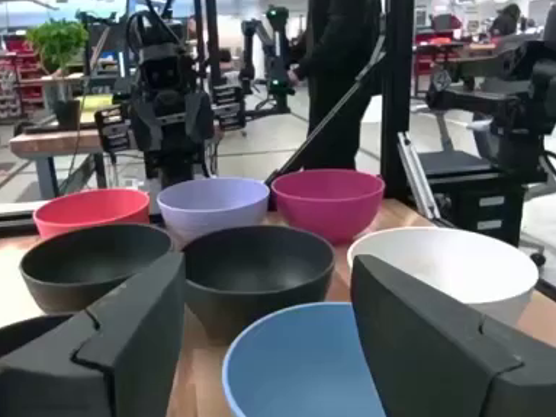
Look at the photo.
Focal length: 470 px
Question: In the photo, does the white bowl seen at column 473, row 266 appear to the left of the hand? Answer yes or no.
Answer: No

Question: Tell me how much farther the gripper must advance to line up with the white bowl seen at column 473, row 266.
Answer: That'd be 29.8 cm.

Question: In the wrist view, how should the gripper be shifted to sit in line with the light blue bowl seen at column 299, row 390?
Answer: 3.5 cm to the right and 18.3 cm down in the gripper frame.

Question: Question for the scene: gripper goes 9 cm ahead in its facing direction — is the light blue bowl seen at column 299, row 390 still beyond it? Answer yes or no.
Answer: Yes

